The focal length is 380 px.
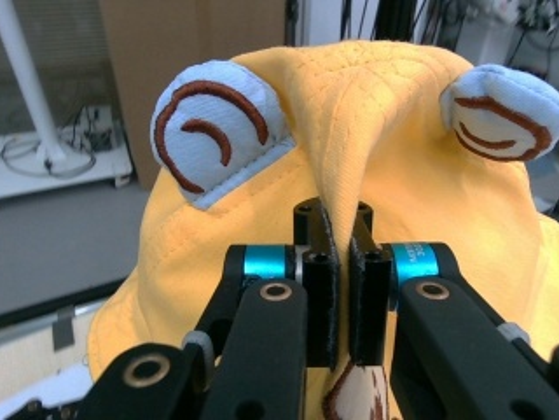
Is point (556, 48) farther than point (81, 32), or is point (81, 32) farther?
point (556, 48)

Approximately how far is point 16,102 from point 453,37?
2.836m

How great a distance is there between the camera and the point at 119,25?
1.505m

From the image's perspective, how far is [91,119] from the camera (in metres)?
2.201

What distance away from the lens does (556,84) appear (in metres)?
2.730

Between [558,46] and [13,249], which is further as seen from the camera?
[558,46]

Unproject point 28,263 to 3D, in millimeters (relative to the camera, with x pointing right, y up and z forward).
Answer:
(-1004, -213, 1540)

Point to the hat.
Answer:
[348,158]

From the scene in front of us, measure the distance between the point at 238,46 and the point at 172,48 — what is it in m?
0.284

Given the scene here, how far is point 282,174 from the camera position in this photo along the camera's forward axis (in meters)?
0.164

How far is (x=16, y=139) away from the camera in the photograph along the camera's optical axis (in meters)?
2.182

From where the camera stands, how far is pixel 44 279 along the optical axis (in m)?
1.475

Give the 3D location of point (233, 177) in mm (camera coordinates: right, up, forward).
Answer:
(-20, 14, 166)

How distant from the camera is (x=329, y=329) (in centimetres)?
8.5

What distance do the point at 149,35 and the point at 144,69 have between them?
0.140m

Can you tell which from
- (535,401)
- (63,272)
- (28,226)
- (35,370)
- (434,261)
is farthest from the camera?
(28,226)

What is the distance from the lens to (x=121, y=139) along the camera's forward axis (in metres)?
2.173

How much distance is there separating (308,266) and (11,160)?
7.831 ft
